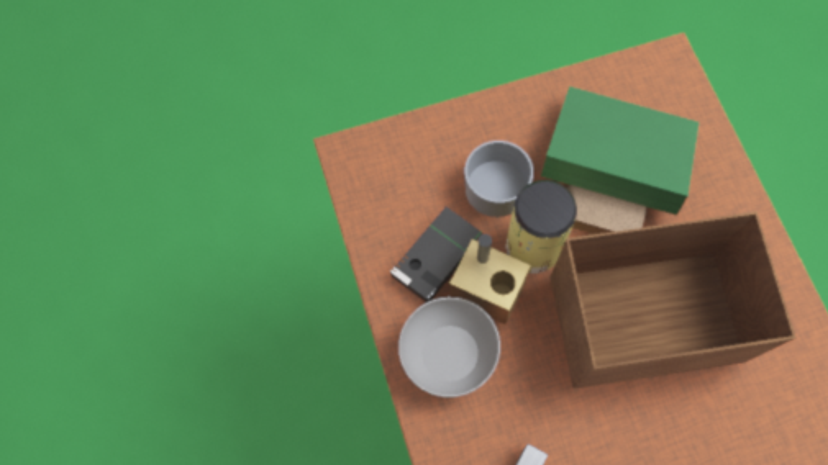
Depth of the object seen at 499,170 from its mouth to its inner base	4.5 cm
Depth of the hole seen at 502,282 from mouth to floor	4.9 cm
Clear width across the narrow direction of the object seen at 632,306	13.1 cm
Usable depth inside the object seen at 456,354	3.9 cm
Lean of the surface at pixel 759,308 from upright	0 deg
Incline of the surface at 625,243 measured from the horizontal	90 deg
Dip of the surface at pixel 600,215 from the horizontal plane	0 deg
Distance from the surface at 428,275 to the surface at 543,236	15.7 cm
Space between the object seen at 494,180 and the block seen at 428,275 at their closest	2.5 cm
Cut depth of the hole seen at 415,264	1.2 cm
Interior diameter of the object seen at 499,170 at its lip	7.5 cm
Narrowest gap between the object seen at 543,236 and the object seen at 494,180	1.7 cm
